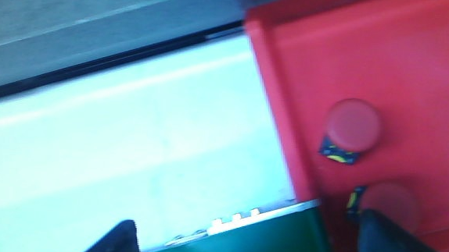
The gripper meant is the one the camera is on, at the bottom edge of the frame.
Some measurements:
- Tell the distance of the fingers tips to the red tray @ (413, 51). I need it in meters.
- 0.29 m
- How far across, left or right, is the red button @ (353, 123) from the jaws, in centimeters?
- right by 7 cm
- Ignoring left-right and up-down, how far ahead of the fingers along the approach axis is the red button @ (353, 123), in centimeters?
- 15 cm
